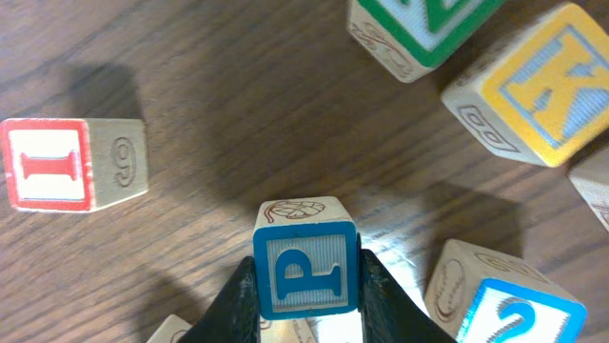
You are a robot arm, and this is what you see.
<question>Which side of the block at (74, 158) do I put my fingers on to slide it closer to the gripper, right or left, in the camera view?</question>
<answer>left</answer>
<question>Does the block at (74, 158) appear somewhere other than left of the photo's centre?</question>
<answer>no</answer>
